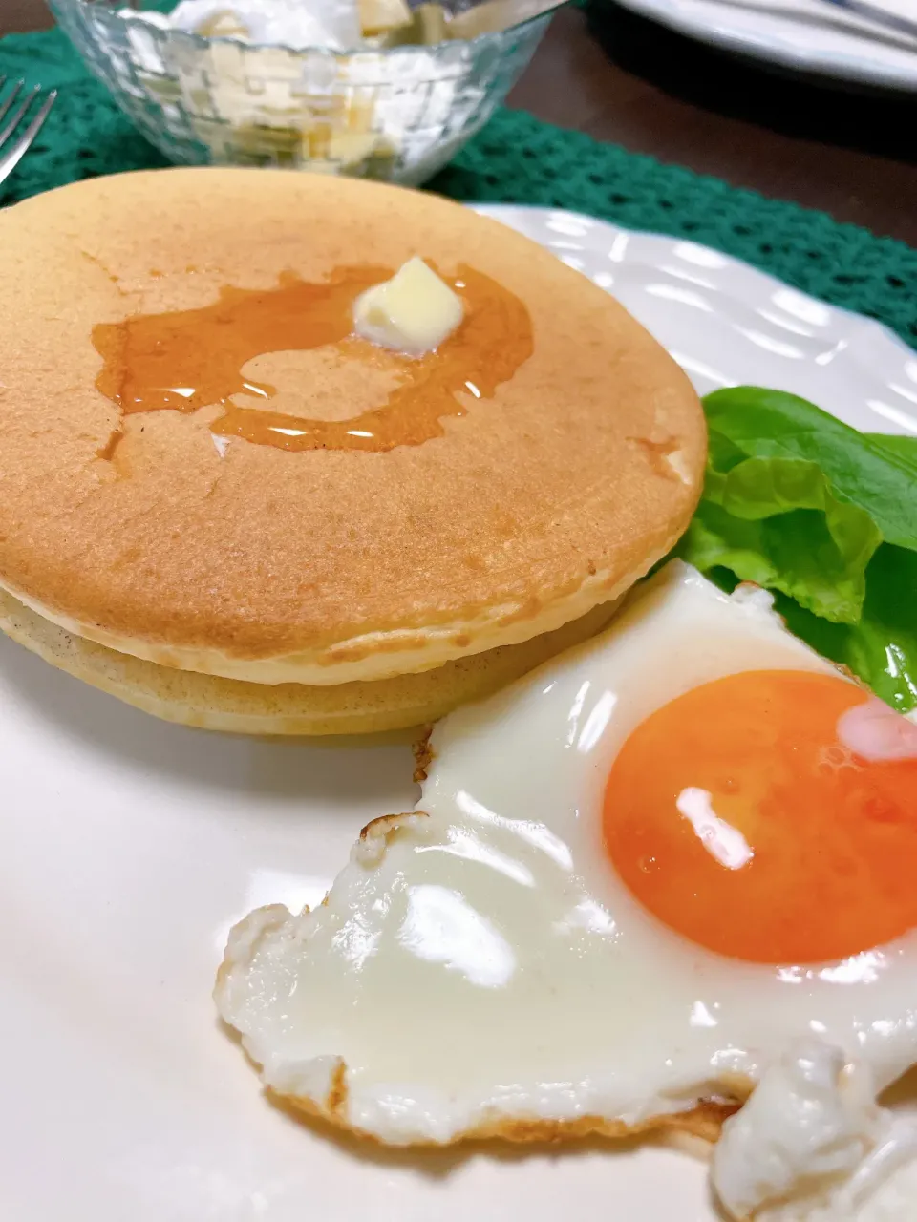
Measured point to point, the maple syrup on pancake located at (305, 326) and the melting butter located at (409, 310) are 1.8 centimetres apart.
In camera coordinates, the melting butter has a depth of 21.7 centimetres.
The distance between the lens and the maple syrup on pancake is 21.9 centimetres.
